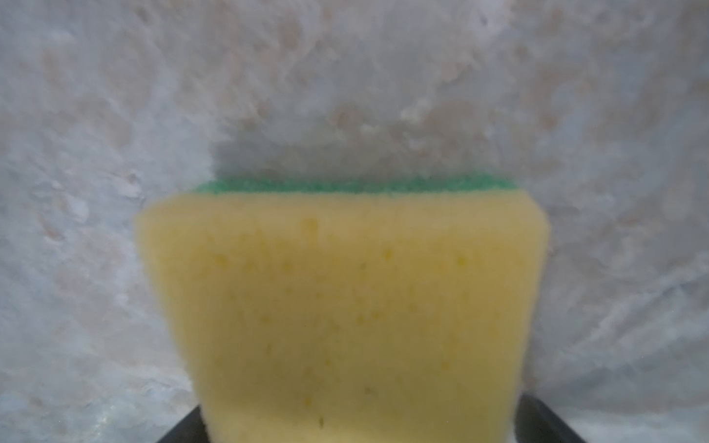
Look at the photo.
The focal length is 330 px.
1. Does the spot at pixel 402,40 lie farther from the camera than the spot at pixel 671,423?
nope
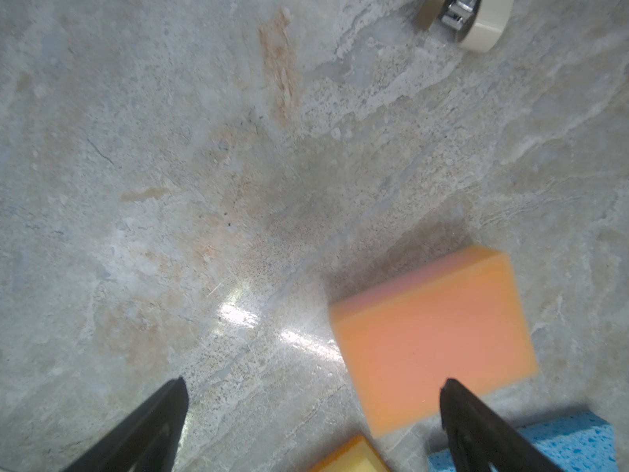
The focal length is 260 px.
2. Does the spot at pixel 503,291 lie farther from the camera than the spot at pixel 188,351?
nope
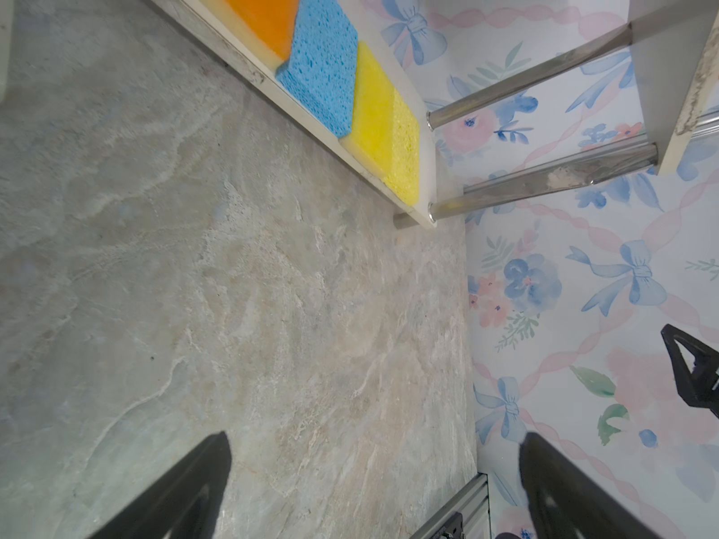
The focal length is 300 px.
3. Does the spot at pixel 557,112 lie farther from the camera than the spot at pixel 170,315?
yep
